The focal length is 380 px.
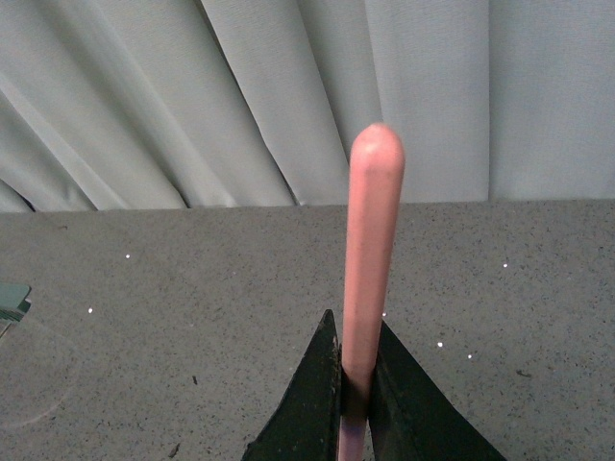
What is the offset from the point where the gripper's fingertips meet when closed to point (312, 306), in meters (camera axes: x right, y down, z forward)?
(-0.003, 0.051, 0.293)

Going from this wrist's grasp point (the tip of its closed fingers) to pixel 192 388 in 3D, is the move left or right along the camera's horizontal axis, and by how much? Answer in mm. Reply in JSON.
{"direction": "left", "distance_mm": 122}

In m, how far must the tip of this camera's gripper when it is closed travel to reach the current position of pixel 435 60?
0.270

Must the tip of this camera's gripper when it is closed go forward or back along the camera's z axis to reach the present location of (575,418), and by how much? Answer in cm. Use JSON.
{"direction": "forward", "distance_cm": 16.3}

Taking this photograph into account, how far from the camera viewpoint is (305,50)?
13.16 inches

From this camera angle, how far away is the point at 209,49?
0.355 m

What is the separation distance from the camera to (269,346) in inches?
14.93

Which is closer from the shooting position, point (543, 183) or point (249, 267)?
point (543, 183)

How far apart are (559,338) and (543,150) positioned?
174 millimetres

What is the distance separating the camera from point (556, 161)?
361 mm

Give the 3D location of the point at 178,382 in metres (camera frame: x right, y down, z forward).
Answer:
(-0.131, 0.149, 0.385)

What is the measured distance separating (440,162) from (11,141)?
0.623 meters

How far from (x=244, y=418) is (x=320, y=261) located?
17.6 cm

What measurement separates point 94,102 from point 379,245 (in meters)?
0.515

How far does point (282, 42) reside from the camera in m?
0.320

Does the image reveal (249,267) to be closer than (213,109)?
No

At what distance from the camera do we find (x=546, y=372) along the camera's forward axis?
0.942 ft

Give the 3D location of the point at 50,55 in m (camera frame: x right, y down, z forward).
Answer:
(-0.285, -0.200, 0.420)

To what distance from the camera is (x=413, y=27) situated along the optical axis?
0.279 meters

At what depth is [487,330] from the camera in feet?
1.055

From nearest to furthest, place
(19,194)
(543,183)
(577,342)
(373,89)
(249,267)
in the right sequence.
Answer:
1. (577,342)
2. (373,89)
3. (543,183)
4. (249,267)
5. (19,194)

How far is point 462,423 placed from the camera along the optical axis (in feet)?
0.207

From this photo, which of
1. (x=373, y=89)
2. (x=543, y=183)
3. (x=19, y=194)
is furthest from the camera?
(x=19, y=194)

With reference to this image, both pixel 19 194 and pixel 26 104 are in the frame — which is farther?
pixel 19 194

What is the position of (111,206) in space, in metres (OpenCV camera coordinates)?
(-0.326, -0.047, 0.634)

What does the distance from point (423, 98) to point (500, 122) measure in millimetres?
88

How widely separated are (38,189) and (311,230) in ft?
1.672
